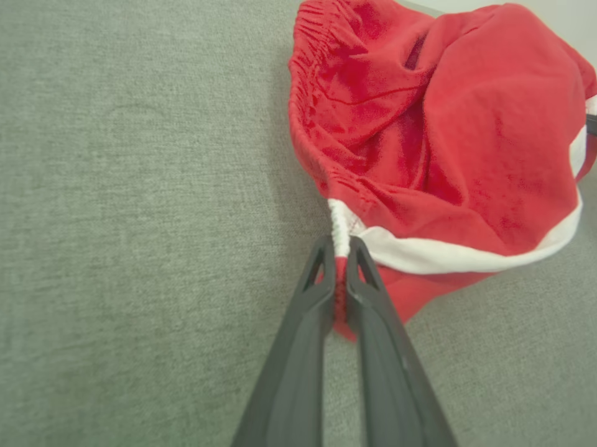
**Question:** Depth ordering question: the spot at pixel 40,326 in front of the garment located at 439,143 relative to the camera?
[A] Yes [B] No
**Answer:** A

